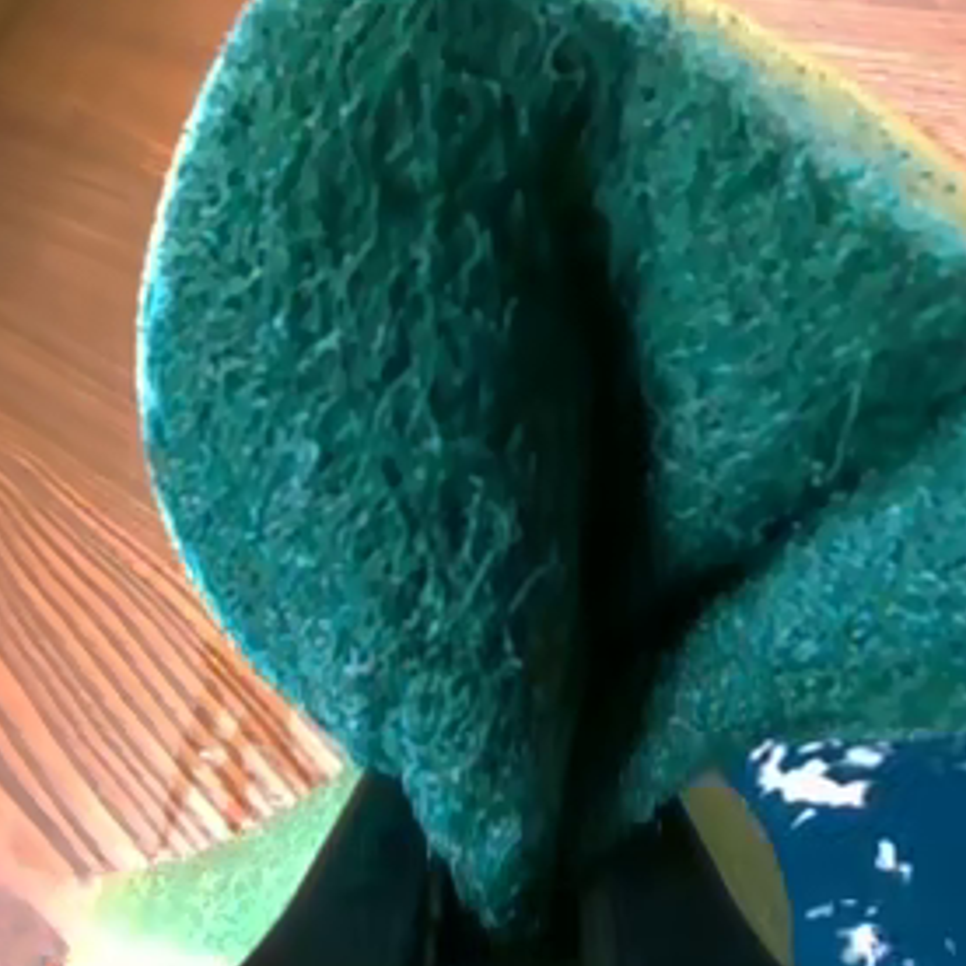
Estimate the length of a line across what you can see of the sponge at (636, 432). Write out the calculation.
Physical size ≈ 5.2 cm
Endpoints: (316, 719), (947, 154)
Size in pixels = √((947 − 316)² + (719 − 154)²) = 847 px
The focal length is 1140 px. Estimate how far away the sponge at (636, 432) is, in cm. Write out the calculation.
Depth = focal length × physical size ÷ size in pixels = 1140 × 5.2 ÷ 847 = 7.0 cm
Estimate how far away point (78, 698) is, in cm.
37.6
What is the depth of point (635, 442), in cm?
6.8
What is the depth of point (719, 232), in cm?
6.2
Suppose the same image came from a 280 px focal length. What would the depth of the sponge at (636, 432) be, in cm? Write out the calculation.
Depth = focal length × physical size ÷ size in pixels = 280 × 5.2 ÷ 847 = 1.7 cm
